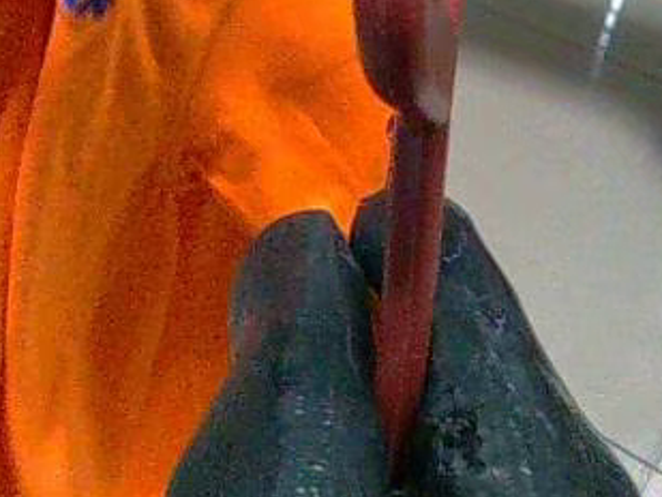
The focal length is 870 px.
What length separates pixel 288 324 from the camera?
0.227 feet

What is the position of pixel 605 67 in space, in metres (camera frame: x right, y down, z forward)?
(0.360, -0.240, 1.145)

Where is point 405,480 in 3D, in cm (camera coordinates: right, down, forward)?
(0.5, 1.7, 6.6)

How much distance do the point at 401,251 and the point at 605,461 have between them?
0.84 inches

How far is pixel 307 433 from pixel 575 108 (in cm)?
108.8

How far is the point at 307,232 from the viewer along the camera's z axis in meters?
0.084

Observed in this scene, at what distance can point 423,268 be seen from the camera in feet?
0.205

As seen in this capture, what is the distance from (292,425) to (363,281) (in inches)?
0.84

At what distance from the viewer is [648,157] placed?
1.048m

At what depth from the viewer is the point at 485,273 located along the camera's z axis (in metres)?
0.080

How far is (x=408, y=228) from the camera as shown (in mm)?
61

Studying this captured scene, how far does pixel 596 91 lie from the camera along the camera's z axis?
110.9 centimetres

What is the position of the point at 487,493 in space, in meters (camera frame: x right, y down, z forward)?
(0.010, 0.016, 0.059)

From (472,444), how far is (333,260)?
2.3cm

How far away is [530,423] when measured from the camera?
63 mm

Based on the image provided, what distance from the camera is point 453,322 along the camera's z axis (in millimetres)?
69
